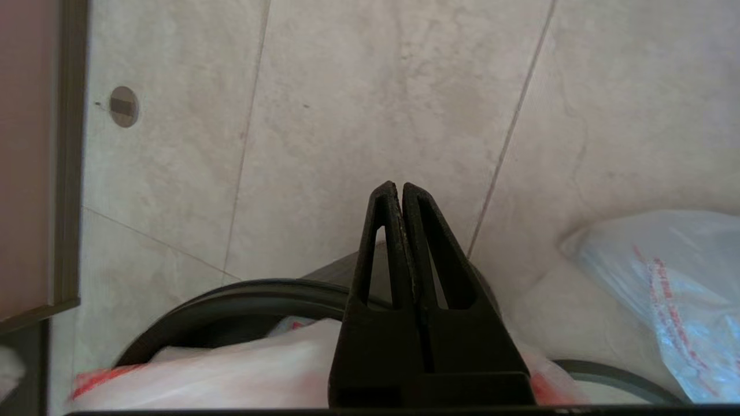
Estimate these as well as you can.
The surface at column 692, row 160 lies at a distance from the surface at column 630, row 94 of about 0.070 m.
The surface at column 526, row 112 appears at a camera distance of 0.333 m.
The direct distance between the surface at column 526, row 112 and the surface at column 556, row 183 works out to 0.070 m.
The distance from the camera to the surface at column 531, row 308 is 0.373 m.
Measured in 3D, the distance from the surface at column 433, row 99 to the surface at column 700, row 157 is 0.222 m.
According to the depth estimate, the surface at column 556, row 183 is 0.336 m from the camera.
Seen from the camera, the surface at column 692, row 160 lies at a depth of 0.286 m.
